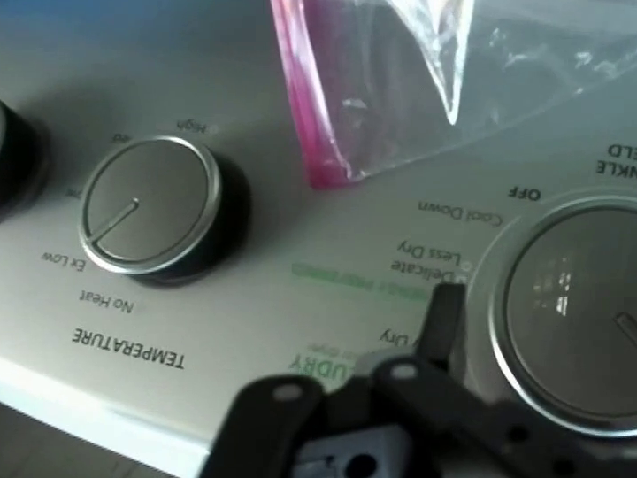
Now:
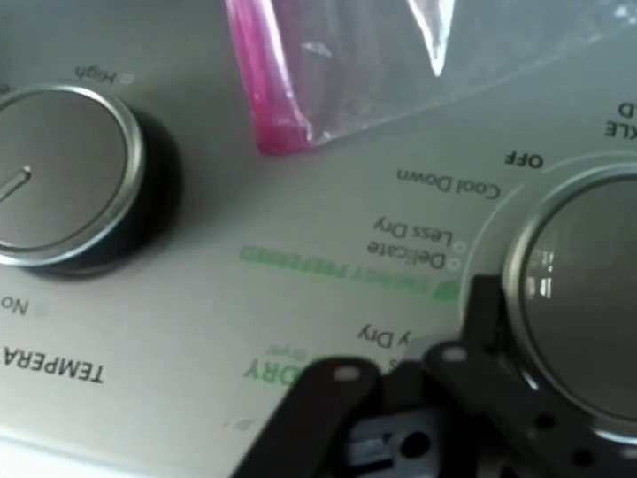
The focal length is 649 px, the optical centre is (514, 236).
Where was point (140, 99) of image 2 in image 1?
[220, 146]
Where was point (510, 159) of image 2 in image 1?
[513, 193]
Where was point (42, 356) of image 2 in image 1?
[140, 346]
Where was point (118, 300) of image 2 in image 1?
[199, 304]
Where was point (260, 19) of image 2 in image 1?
[309, 83]
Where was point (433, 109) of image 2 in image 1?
[449, 151]
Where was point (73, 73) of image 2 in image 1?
[175, 125]
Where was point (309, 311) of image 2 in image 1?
[342, 316]
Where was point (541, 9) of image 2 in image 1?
[534, 67]
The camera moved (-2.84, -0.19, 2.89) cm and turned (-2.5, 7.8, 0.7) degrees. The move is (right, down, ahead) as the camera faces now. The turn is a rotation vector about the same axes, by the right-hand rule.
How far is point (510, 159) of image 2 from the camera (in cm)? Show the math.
Match in image 1: (513, 193)
Lens distortion: small
Corrected for the turn = (513, 193) rotated by (2.5, -7.8, -0.7) degrees = (423, 164)
Parallax in x = 423 − 510 = -87 px
Pixels from centre = 423 − 514 = -91 px
Depth = (focal length × move right − pixels from centre × move ahead) / parallax = (649 × (-2.84) − (-91) × 2.89) / (-87) = (-1843.16 − (-262.99)) / (-87) = -1580.17 / (-87) = 18.2 cm
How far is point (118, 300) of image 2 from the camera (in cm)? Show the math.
Match in image 1: (199, 304)
Lens distortion: small
Corrected for the turn = (199, 304) rotated by (2.5, -7.8, -0.7) degrees = (84, 284)
Parallax in x = 84 − 118 = -34 px
Pixels from centre = 84 − 514 = -430 px
Depth = (focal length × move right − pixels from centre × move ahead) / parallax = (649 × (-2.84) − (-430) × 2.89) / (-34) = (-1843.16 − (-1242.7)) / (-34) = -600.46 / (-34) = 17.7 cm
